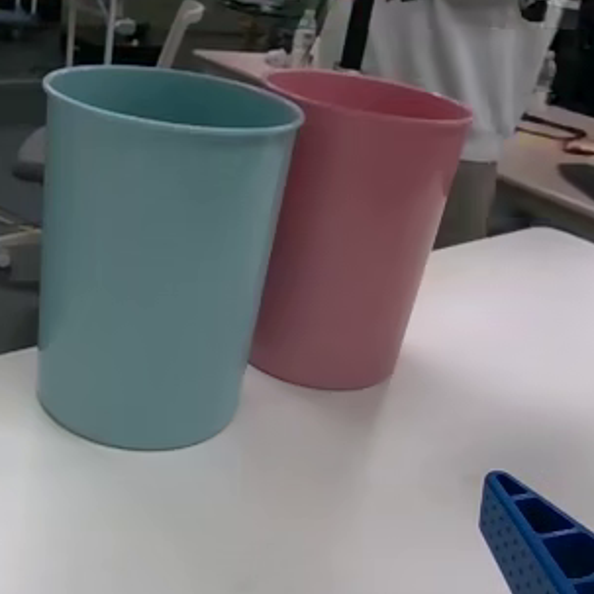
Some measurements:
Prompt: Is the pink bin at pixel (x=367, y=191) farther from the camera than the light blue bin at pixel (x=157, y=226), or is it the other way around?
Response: the pink bin

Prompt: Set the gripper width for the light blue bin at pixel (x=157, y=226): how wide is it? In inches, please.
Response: 5 inches

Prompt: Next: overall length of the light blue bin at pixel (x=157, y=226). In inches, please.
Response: 10 inches

